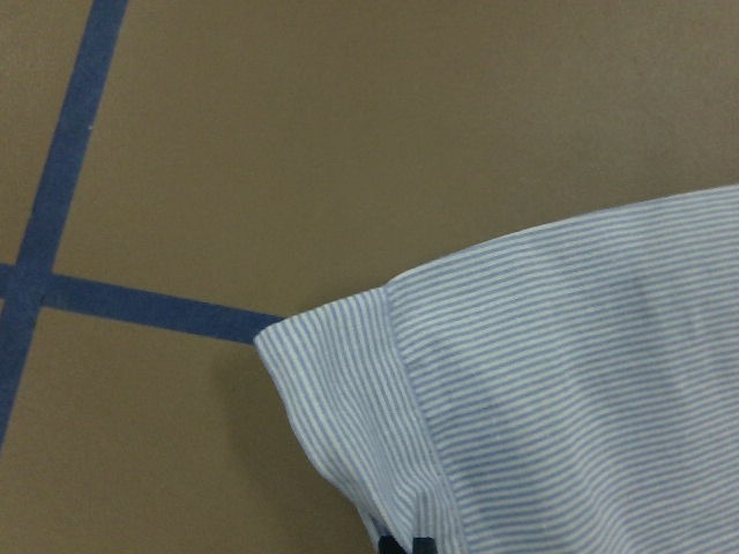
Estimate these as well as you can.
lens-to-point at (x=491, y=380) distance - 16 cm
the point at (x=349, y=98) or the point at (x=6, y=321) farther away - the point at (x=349, y=98)
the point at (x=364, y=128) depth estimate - 18 cm
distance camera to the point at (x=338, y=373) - 15 cm
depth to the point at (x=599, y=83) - 20 cm
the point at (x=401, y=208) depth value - 18 cm
